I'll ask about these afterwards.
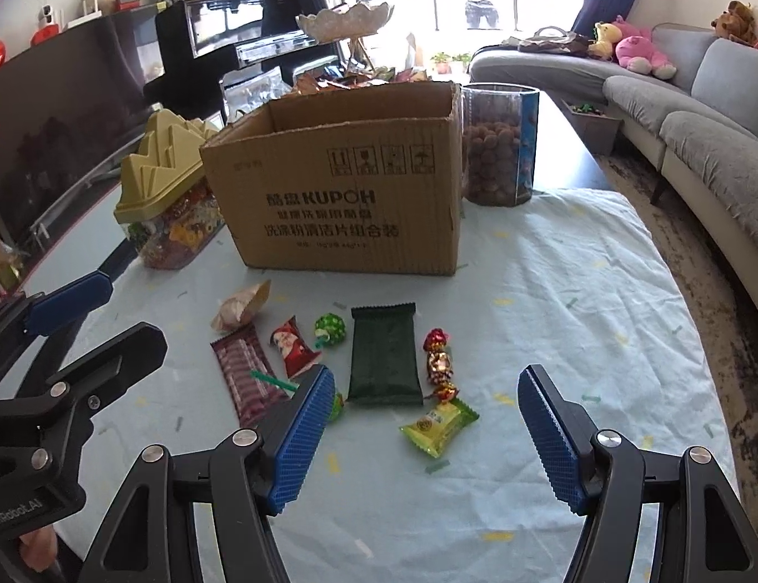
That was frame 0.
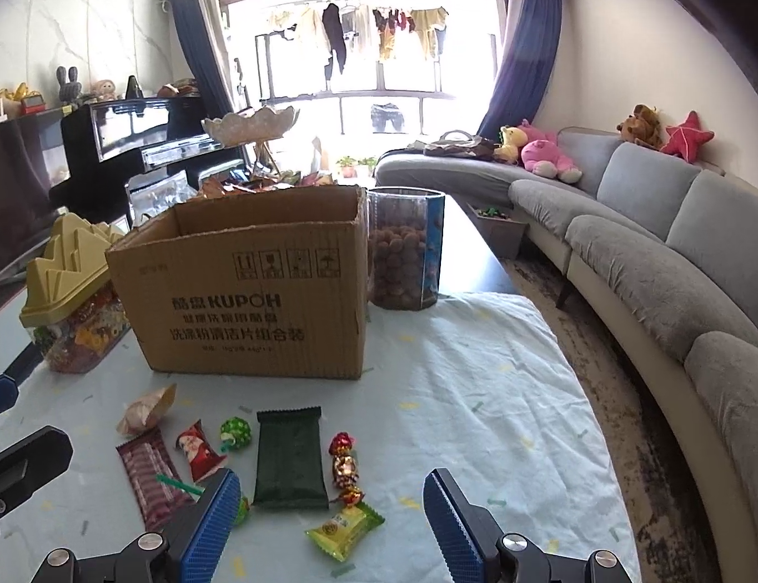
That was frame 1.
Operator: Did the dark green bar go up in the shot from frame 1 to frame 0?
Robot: yes
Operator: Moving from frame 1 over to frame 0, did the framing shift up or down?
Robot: down
